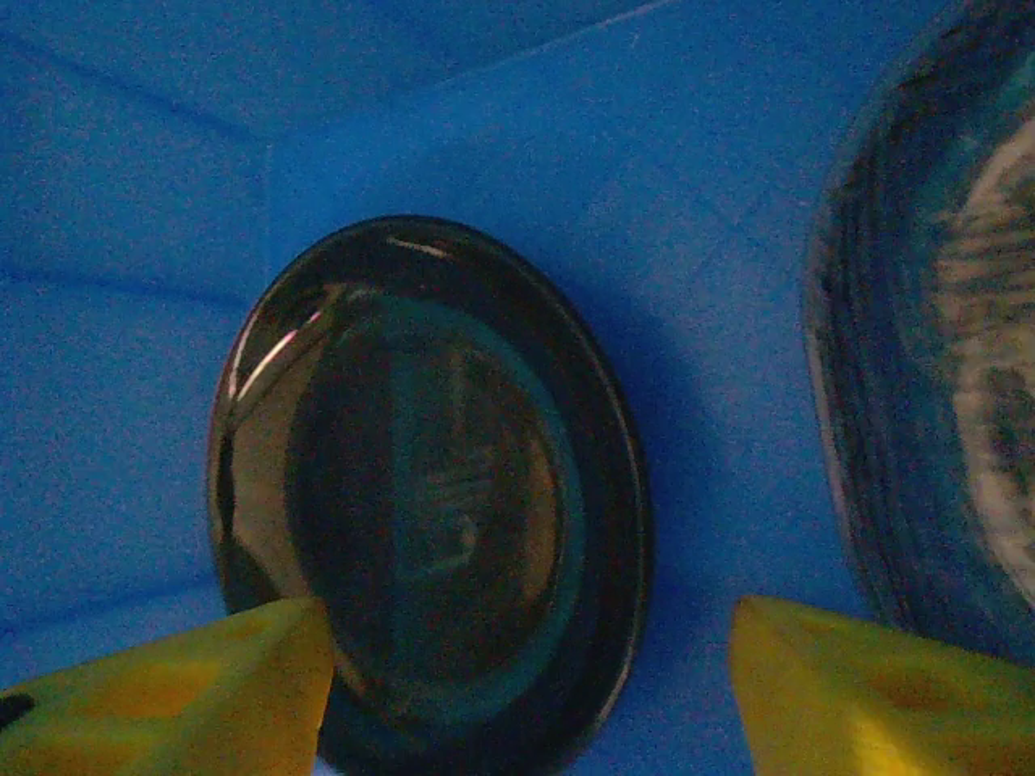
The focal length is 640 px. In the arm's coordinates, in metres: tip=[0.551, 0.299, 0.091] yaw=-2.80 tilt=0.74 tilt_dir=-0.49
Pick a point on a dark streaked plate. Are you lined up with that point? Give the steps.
Dark streaked plate: pixel (956, 356)
Going straight down, the gripper lands at: (638, 575)
Error right in the image ~ 0.056 m
Error up in the image ~ 0.042 m
Image right, in the arm's axes = (cos(yaw), sin(yaw)) = (cos(-2.80), sin(-2.80)) = (-0.942, -0.335)
Image up, in the arm's axes = (-sin(yaw), cos(yaw)) = (0.335, -0.942)
Move = error right * image right + error up * image up = 0.056 * (-0.942, -0.335) + 0.042 * (0.335, -0.942) = (-0.039, -0.058) m
Goal = tip + move = (0.551, 0.299) + (-0.039, -0.058) = (0.512, 0.241) m
Length of the move = sqrt((-0.039)**2 + (-0.058)**2) = 0.070 m
Lined up (within 0.02 m)? 0.070 >= 0.02, so no
